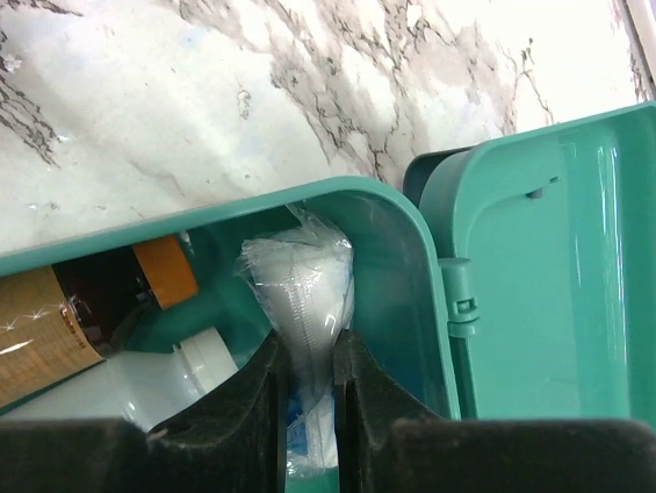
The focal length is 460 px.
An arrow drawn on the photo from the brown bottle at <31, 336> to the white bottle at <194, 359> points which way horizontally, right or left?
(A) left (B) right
B

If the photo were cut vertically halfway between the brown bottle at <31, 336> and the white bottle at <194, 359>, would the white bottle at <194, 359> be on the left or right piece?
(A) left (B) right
B

